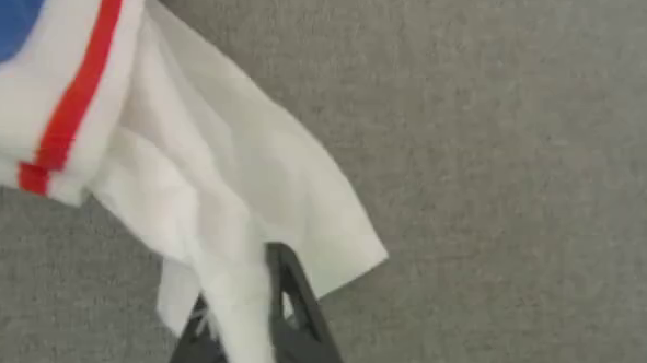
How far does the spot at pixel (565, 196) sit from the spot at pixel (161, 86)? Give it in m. It comes to 0.159 m.
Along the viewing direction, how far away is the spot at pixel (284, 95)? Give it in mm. 195 mm.
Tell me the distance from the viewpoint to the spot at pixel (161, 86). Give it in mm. The camera is 115 mm from the spot at pixel (161, 86).
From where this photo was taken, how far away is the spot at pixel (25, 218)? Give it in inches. Estimated at 6.0 in.
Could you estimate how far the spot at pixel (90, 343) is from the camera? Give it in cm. Roughly 14.8 cm from the viewpoint.
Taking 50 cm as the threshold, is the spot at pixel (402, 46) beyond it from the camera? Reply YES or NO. NO
